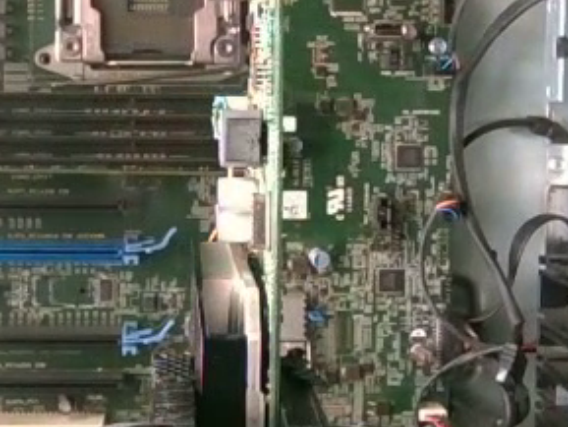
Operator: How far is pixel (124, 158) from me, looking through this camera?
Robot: 34.7 centimetres
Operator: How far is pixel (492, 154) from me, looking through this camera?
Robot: 38.8 centimetres
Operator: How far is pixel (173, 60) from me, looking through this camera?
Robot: 34.6 centimetres
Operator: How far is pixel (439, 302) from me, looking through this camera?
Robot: 38.0 centimetres
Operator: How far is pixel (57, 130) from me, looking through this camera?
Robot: 34.3 centimetres
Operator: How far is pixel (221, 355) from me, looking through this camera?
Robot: 13.0 centimetres
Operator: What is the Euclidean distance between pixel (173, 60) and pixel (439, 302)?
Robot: 16.9 centimetres
